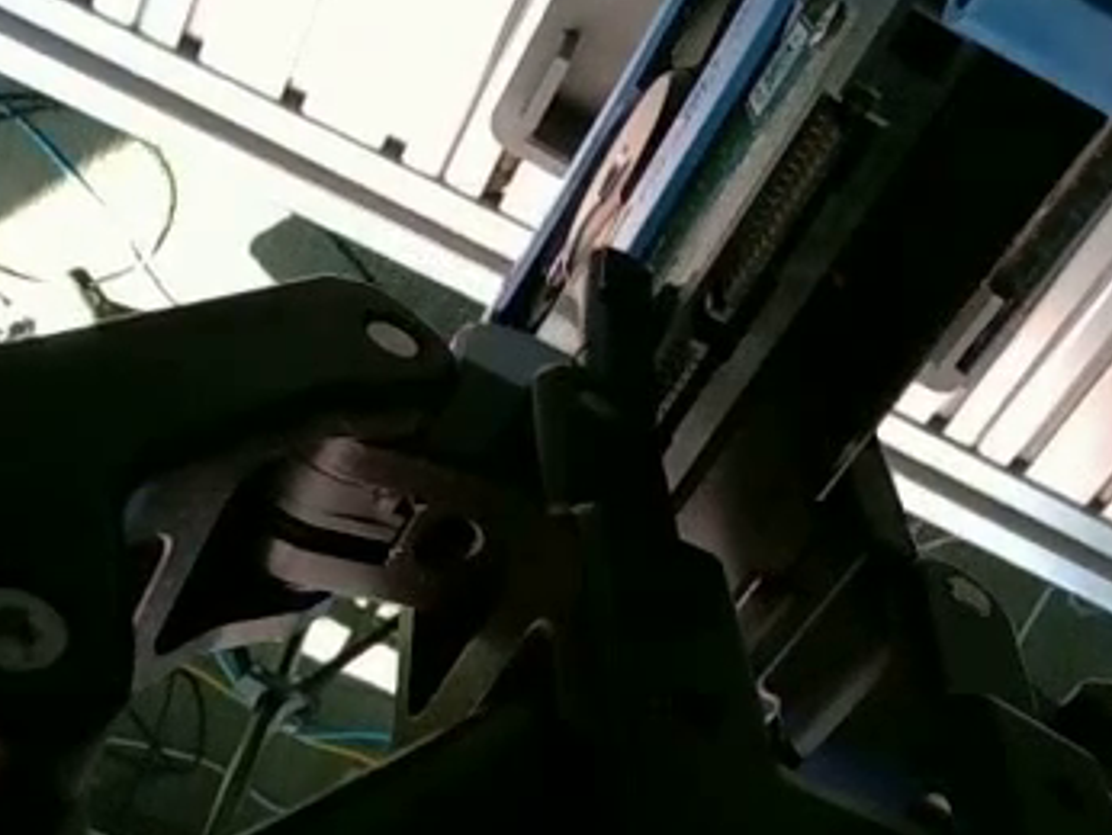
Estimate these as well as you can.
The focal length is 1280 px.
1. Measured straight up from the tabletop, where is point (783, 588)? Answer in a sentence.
It's 34.6 cm up.
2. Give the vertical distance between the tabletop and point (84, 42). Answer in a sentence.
It's 0.0 cm up.
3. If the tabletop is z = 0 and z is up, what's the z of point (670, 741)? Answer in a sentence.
It's 39.8 cm up.
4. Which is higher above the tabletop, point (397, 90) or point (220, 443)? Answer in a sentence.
Point (220, 443) is higher.
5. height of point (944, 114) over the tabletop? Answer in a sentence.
Its height is 34.2 cm.
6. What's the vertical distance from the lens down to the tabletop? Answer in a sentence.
The camera is at 46.2 cm.
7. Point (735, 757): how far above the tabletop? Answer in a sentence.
Its height is 39.6 cm.
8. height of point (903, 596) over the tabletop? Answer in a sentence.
It's 35.9 cm up.
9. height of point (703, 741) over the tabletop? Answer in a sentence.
Its height is 39.6 cm.
